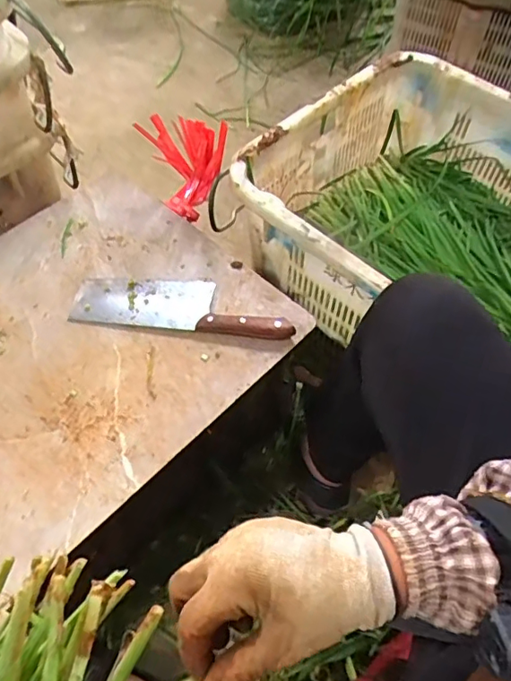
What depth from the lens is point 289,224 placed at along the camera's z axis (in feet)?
2.226

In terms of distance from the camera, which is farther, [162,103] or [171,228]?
[162,103]

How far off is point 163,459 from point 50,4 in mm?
1581

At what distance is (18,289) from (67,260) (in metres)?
0.075

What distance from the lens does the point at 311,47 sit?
1.408 m

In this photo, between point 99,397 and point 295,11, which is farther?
point 295,11

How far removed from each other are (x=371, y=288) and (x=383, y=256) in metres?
0.235

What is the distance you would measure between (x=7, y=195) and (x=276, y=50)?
91.7 cm

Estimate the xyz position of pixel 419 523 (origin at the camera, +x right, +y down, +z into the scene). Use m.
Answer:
(0.098, 0.110, 0.316)

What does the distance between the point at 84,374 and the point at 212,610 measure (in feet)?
1.297

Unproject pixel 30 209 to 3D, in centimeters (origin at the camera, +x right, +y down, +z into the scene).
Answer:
(-35.6, -20.7, 83.1)

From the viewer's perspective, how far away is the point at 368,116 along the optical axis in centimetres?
90.0

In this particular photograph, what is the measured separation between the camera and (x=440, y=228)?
89.0cm

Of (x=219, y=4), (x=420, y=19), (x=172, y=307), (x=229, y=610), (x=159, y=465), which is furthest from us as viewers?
(x=219, y=4)

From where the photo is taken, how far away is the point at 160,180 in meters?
1.184

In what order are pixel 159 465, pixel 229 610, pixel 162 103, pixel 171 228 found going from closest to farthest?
pixel 229 610, pixel 159 465, pixel 171 228, pixel 162 103

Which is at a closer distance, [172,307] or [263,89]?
[172,307]

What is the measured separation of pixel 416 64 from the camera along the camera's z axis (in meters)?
0.872

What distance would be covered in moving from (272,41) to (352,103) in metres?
0.695

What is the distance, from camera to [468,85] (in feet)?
2.884

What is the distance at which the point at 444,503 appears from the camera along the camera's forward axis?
0.317 metres

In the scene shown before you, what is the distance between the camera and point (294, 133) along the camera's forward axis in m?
0.795

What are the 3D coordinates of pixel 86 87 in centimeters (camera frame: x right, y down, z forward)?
(-42.4, -63.5, 132.1)
